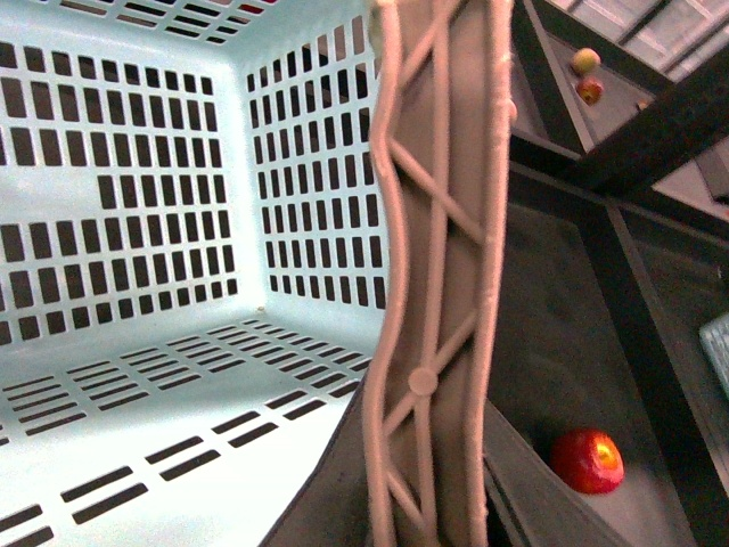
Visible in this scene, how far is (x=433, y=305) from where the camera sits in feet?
0.217

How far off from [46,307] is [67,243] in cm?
3.9

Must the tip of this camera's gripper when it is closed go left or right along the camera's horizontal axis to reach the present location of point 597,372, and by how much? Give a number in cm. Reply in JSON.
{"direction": "right", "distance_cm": 37.9}

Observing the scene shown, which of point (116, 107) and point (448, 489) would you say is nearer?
point (448, 489)

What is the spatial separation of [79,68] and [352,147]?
6.46 inches

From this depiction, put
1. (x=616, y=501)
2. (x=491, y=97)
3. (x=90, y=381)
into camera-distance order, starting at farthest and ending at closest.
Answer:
(x=616, y=501) > (x=90, y=381) > (x=491, y=97)

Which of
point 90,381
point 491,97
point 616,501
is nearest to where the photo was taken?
point 491,97

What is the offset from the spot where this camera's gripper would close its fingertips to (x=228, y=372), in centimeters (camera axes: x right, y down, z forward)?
(-8.8, 3.5, 15.9)

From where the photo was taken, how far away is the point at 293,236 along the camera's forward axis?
316 mm

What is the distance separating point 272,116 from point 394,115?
0.266 meters

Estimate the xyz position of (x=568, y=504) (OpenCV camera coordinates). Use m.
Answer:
(0.028, 0.031, 0.062)

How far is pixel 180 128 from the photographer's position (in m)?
0.305

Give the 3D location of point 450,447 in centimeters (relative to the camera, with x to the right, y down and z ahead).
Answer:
(1.2, 2.4, 6.5)

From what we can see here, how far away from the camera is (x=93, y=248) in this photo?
275 millimetres

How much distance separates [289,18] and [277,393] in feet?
0.718

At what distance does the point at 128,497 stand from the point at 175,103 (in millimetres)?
239

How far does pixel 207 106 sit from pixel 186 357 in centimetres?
17.1

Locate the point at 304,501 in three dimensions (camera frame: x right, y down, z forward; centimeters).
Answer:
(-0.8, 3.0, 6.2)

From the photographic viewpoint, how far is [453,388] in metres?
0.066

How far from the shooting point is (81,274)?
27.1 cm

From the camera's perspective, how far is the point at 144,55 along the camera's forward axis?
0.283 meters

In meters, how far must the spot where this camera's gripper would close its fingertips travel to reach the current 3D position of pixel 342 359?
0.186

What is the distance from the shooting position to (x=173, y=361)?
0.273 meters

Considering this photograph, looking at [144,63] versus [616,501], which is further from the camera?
[616,501]

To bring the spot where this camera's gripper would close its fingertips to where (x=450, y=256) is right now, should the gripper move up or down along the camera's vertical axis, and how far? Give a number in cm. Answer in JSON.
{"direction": "up", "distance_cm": 2.2}

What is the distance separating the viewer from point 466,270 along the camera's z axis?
0.067m

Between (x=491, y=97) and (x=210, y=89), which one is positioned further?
(x=210, y=89)
